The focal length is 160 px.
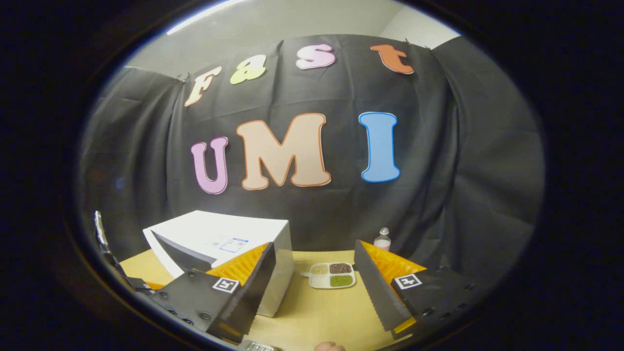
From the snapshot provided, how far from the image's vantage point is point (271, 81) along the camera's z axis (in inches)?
22.34

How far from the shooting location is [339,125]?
1.817ft

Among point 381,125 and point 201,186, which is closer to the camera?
point 381,125

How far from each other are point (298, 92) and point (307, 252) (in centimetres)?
79.4

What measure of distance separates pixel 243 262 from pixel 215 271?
27 millimetres

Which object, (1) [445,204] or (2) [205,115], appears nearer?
(1) [445,204]

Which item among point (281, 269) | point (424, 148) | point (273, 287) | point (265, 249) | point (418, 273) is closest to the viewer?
point (418, 273)

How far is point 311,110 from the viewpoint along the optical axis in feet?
1.833

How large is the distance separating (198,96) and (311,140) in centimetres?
84.2

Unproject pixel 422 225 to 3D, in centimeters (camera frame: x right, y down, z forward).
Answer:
(53.0, 25.9, 58.8)

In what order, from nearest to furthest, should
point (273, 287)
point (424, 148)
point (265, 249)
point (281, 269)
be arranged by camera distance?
point (265, 249)
point (273, 287)
point (281, 269)
point (424, 148)

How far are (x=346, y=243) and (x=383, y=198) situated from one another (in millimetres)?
276

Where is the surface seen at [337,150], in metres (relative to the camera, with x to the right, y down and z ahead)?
(0.089, -0.119, 0.571)

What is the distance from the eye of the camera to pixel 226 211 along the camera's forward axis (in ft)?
2.226

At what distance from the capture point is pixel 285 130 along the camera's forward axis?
57.8 centimetres

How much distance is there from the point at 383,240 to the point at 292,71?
0.875m

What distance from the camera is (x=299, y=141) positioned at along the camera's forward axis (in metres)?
0.577

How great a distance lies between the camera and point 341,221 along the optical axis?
615 millimetres

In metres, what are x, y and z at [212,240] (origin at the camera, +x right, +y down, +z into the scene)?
(-0.262, 0.180, 0.312)

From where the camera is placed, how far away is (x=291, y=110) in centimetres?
56.8

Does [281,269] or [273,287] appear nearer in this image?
[273,287]

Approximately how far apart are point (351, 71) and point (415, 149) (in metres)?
0.478

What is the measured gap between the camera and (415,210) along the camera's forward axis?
578 mm
